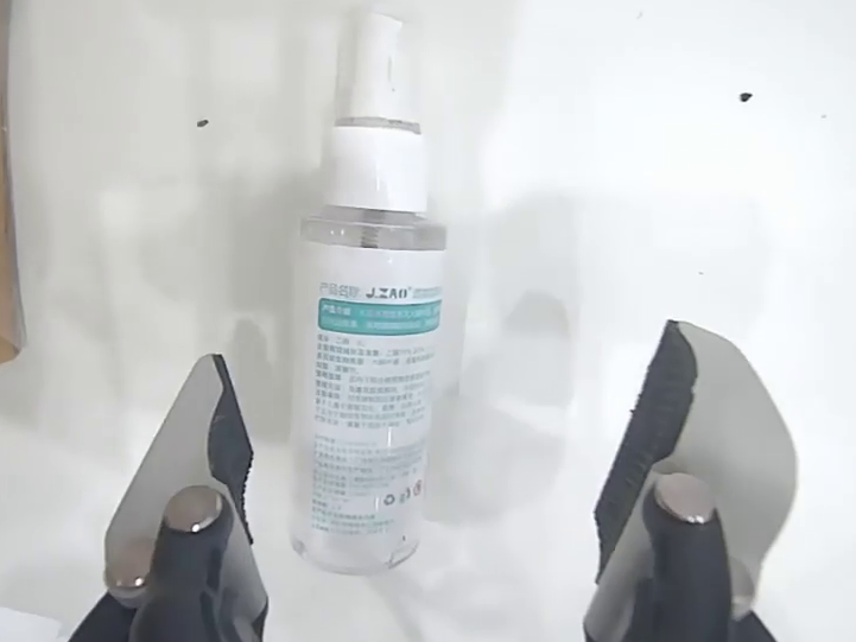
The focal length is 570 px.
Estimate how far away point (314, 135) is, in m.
0.163
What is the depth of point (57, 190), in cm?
18.0
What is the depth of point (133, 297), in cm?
18.6
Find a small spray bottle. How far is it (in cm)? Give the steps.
Location: (371, 255)
Edge pixels: (351, 573), (386, 16)
Apparent size = sqrt((386 - 351)^2 + (573 - 16)^2) = 558 px
Actual size ≈ 14.6 cm
Depth = focal length * actual size / apparent size = 570 * 14.6 / 558 = 14.9 cm
